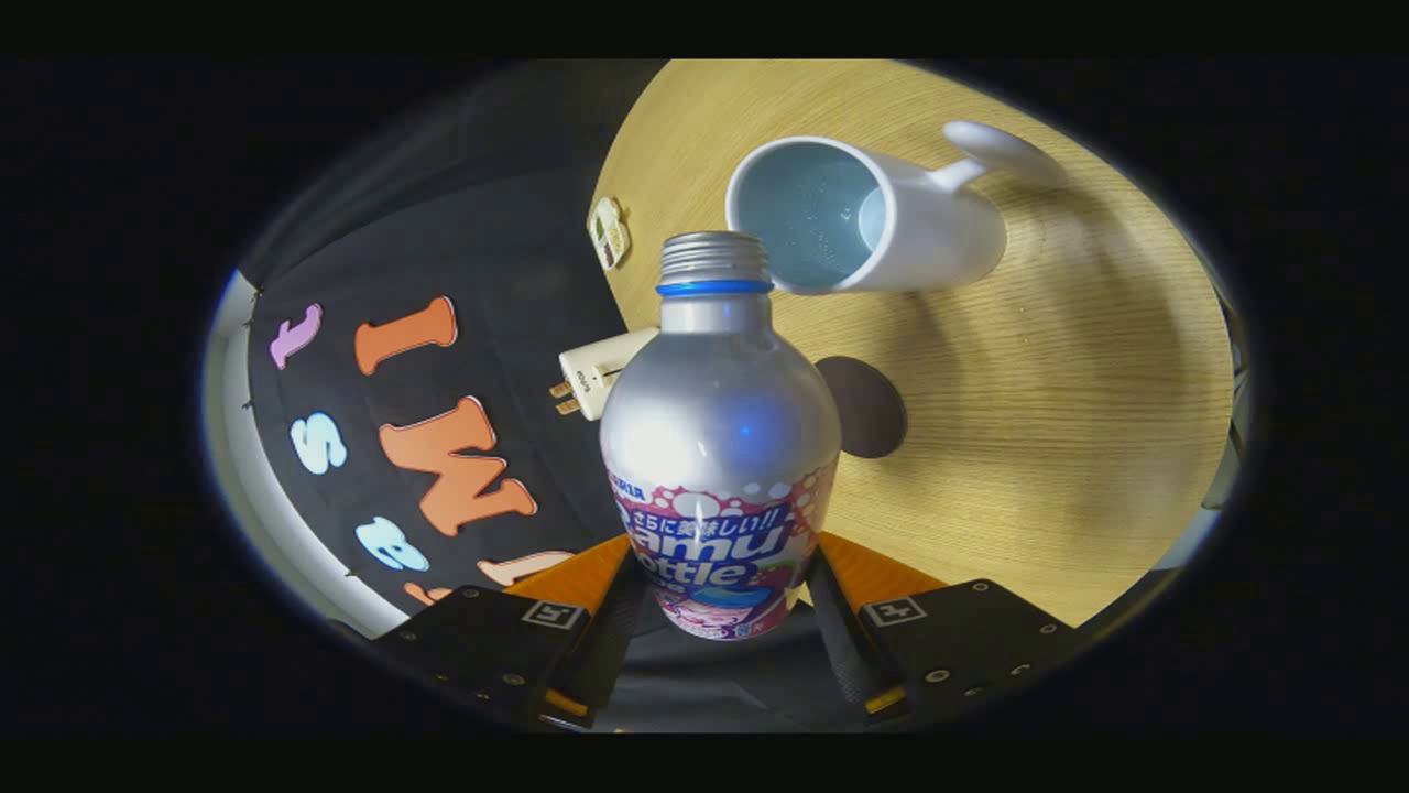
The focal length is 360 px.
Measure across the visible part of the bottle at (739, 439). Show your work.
Physical size: about 6.2 cm
Edges: (605, 408), (836, 462)
Apparent size = sqrt((836 - 605)^2 + (462 - 408)^2) = 237 px
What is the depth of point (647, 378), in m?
0.087
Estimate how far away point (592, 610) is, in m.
0.079
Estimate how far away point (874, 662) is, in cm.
5.3
